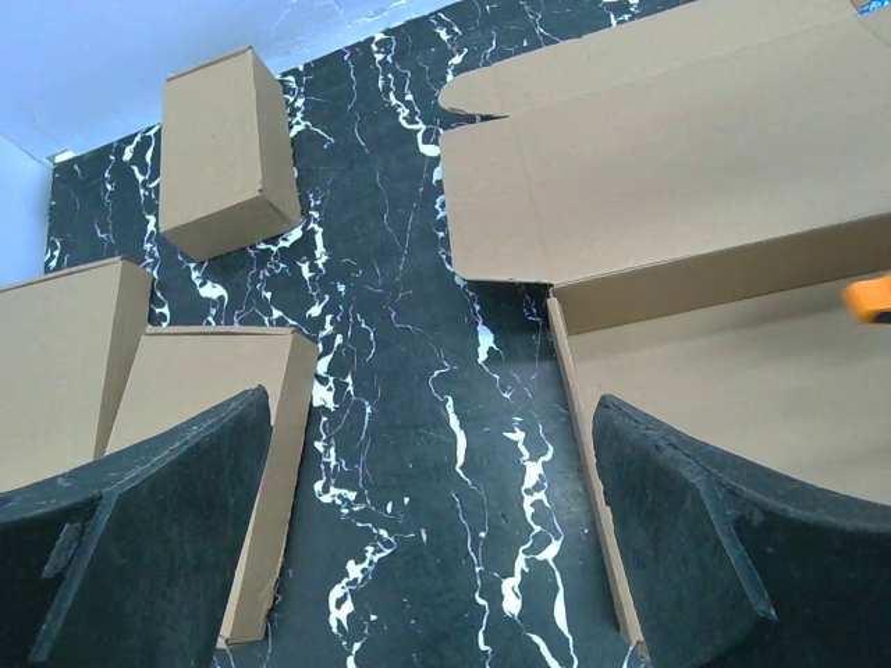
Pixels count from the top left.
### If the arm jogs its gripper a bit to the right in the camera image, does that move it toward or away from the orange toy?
toward

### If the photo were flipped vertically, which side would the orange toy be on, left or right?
right

